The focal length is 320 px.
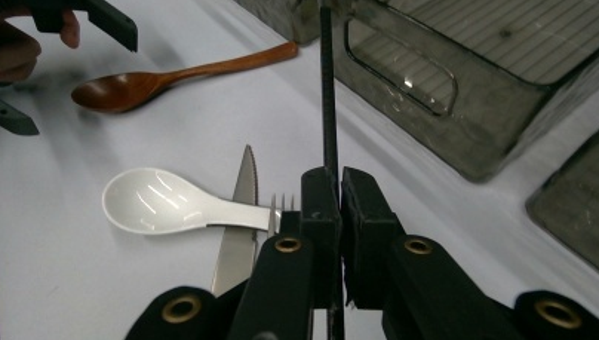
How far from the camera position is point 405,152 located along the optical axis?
0.672 ft

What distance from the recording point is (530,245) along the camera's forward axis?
0.538ft

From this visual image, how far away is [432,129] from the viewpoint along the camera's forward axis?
7.41 inches

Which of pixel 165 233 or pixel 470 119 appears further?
pixel 165 233

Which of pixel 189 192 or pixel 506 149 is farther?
pixel 189 192

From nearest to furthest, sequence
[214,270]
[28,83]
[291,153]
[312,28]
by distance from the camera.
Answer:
1. [214,270]
2. [291,153]
3. [312,28]
4. [28,83]

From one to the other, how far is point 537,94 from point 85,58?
365 mm

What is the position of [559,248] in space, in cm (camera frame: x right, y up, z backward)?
(13.2, -4.0, -16.1)

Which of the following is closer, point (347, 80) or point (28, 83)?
point (347, 80)

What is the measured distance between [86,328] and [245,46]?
23.8cm

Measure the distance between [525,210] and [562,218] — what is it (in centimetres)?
2.3

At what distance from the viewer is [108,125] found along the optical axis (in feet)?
0.85

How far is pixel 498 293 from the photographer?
15.5 centimetres

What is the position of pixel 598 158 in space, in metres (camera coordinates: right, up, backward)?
(0.116, 0.005, -0.123)

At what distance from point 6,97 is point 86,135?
11.5 cm

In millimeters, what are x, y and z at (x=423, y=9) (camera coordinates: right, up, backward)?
(110, 142, -282)

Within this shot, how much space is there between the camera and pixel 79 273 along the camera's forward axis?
7.54 inches

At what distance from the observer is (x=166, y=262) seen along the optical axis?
0.19 m

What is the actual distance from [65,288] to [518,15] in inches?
14.87

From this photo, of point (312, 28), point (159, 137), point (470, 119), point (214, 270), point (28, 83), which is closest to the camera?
point (470, 119)

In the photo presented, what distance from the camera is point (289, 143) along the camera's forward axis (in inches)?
8.74

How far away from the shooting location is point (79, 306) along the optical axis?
0.18m

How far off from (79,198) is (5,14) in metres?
0.14
